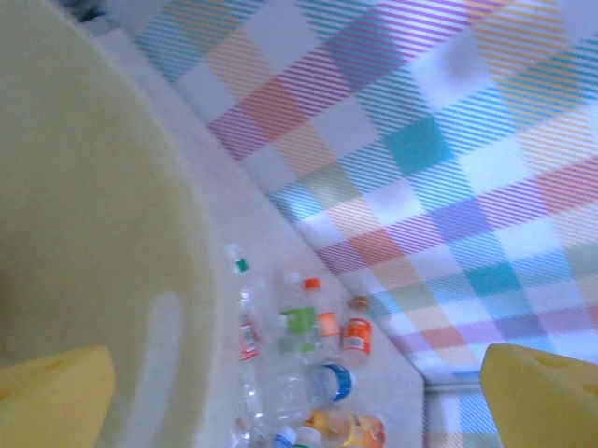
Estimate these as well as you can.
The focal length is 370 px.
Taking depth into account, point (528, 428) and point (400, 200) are 62.2 centimeters apart.
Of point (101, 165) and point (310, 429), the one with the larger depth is point (310, 429).
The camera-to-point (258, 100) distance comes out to 61.0 centimeters.
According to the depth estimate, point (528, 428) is 7.6 centimeters from the camera.
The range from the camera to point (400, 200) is 67.4 centimeters.
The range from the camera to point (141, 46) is 59.4 centimeters.
